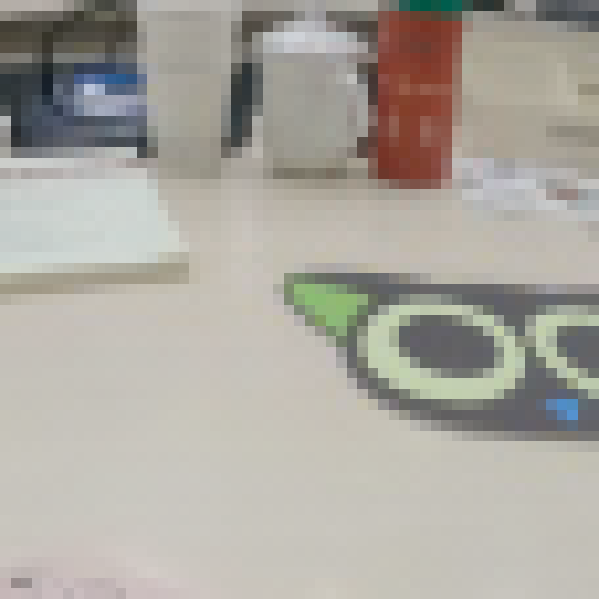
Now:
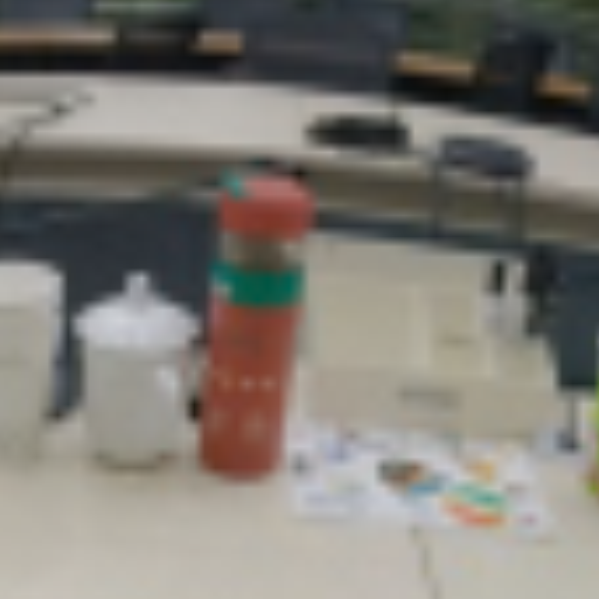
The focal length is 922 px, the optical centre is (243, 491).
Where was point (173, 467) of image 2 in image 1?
[349, 177]
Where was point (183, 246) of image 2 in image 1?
hidden
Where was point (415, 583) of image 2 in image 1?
[597, 253]
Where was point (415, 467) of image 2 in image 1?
[571, 188]
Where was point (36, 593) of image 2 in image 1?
[238, 248]
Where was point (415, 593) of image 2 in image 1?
out of view
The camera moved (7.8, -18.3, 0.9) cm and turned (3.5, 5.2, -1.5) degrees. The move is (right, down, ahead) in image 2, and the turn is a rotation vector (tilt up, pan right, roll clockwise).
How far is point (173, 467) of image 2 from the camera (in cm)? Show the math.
Match in image 1: (349, 177)
Lens distortion: too large to triangulate
Estimated depth: about 70.7 cm
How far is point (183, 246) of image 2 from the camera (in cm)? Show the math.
Match in image 1: hidden, so can't triangulate
Estimated depth: about 218.5 cm
